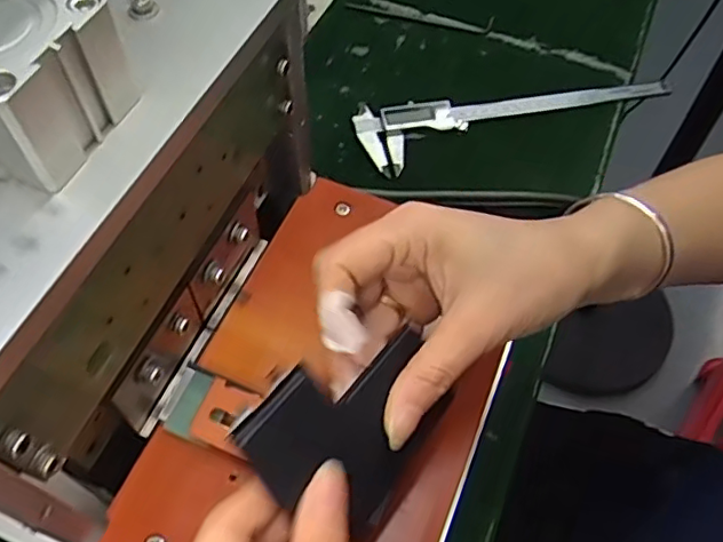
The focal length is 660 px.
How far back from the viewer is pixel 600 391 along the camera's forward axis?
1.244 meters

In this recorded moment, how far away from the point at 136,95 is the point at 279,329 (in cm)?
14.7

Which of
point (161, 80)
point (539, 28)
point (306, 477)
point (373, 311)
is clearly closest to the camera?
point (306, 477)

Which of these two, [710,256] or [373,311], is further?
[710,256]

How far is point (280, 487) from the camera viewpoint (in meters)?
0.219

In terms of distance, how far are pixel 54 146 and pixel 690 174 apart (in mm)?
321

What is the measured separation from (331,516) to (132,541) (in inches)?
4.70

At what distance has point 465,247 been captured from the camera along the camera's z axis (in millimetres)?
256

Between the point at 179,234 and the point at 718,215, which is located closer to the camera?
the point at 179,234

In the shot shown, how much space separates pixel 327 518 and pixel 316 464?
0.020 meters

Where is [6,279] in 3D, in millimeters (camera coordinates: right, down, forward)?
(-107, 3, 198)

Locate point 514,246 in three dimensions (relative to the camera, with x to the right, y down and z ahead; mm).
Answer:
(61, -10, 260)

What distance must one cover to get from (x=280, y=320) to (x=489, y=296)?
0.130 m

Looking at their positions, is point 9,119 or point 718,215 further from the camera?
point 718,215

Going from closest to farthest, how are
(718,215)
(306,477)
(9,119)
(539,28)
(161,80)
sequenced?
(9,119) < (306,477) < (161,80) < (718,215) < (539,28)

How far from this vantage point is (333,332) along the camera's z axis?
0.244 m

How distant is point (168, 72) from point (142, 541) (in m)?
0.197

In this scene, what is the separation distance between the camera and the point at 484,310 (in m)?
0.254

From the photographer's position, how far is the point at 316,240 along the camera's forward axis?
0.373m

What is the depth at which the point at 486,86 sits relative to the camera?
25.14 inches

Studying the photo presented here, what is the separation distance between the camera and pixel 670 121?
1011 mm

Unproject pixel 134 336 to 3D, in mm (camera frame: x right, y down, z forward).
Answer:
(-90, 26, 259)

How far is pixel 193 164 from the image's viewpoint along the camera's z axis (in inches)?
10.33
